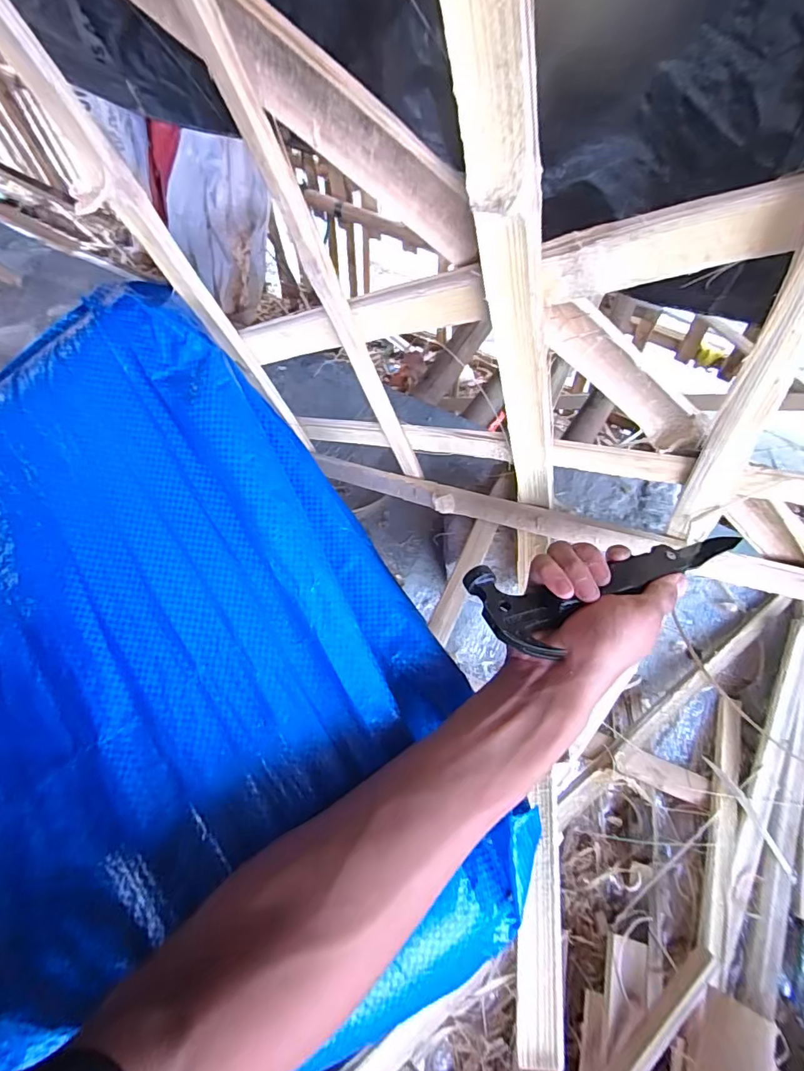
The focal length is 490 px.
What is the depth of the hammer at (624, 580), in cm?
33.8
